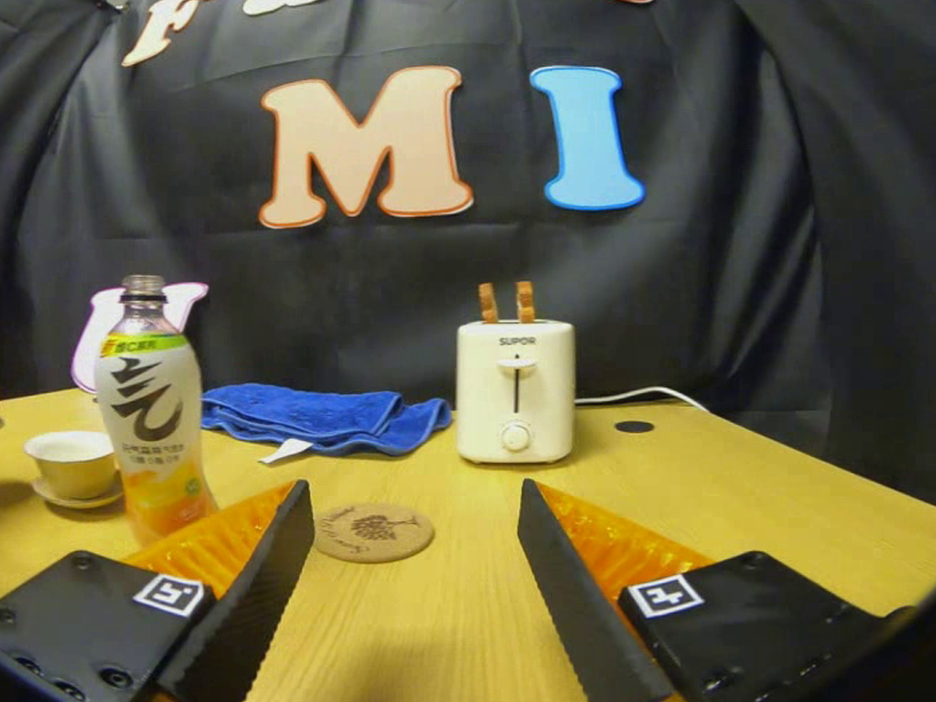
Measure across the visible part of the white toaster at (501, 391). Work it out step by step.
True size ~ 13.2 cm
Edges: (456, 391), (574, 391)
Size in pixels = 574 - 456 = 118 px
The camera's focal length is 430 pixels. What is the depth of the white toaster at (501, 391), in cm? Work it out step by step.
Distance = focal length * true size / size in pixels = 430 * 13.2 / 118 = 48.1 cm
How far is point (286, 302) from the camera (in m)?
0.80
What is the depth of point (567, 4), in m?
0.66
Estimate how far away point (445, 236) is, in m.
0.73
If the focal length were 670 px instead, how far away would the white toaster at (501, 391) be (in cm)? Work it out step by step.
Distance = focal length * true size / size in pixels = 670 * 13.2 / 118 = 74.9 cm
